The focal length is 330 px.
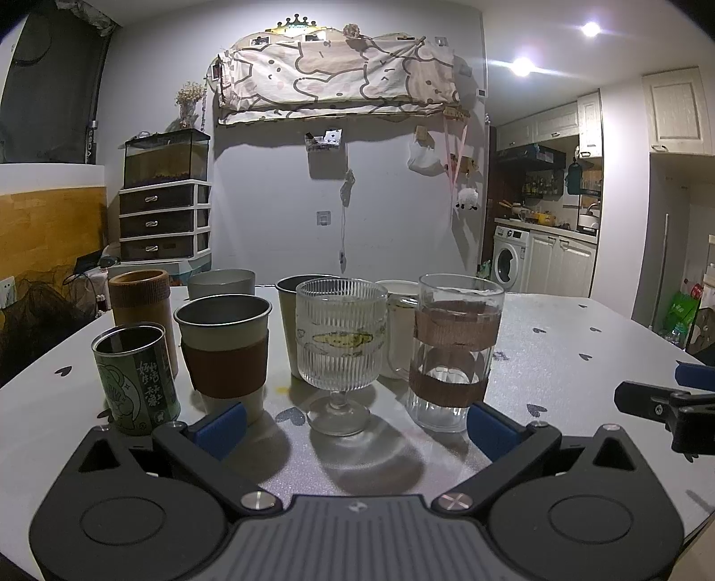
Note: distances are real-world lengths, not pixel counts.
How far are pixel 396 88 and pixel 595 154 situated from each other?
4.960 feet

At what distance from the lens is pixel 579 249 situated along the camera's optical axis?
73.24 inches

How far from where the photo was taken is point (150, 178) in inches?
37.30

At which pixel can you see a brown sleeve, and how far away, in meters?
(226, 353), 0.234 meters

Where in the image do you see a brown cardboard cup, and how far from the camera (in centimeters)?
[141, 304], 28.1 centimeters

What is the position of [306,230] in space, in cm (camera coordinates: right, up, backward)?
(-19.4, 36.9, -124.1)

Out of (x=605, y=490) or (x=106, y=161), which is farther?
(x=106, y=161)

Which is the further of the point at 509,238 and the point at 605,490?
the point at 509,238

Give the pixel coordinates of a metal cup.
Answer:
(221, 282)

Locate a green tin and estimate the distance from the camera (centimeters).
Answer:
(134, 380), 22.3 centimeters

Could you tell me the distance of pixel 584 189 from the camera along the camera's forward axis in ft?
5.669

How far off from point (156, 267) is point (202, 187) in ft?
1.082

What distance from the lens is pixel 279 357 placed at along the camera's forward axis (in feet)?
1.322

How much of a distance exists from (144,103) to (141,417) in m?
1.436

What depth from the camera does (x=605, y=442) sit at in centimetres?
7.2

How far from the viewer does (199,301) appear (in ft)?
0.899

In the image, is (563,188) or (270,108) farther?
(563,188)

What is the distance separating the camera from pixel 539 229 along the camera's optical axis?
2.334 metres

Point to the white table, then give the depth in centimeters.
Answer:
[581, 340], 49.2 centimeters

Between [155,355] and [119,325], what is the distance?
0.240ft

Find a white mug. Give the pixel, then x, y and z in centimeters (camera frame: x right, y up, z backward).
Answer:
(402, 331), at (4.6, -0.5, -33.4)

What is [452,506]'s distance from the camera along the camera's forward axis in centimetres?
5.9

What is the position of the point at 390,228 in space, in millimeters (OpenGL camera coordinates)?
(132, 380, -1255)
